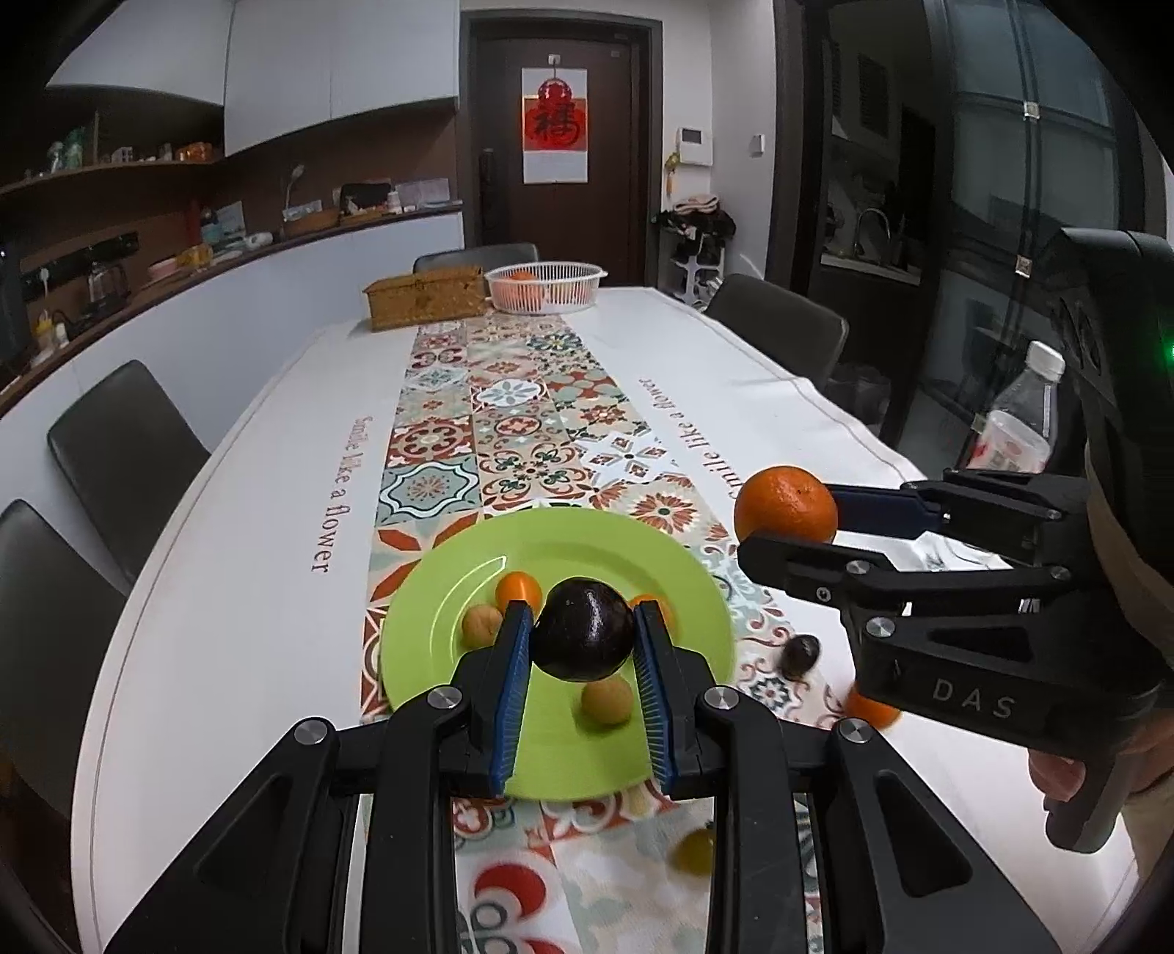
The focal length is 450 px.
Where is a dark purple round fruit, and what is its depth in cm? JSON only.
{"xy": [585, 630], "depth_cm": 10.7}
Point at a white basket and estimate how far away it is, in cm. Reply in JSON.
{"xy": [560, 286], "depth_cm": 82.2}
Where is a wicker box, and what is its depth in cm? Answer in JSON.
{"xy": [446, 293], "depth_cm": 83.4}
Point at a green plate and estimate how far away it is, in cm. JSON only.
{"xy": [569, 759], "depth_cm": 20.2}
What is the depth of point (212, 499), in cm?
39.6
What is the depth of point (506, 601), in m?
0.269
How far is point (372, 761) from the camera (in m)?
0.061
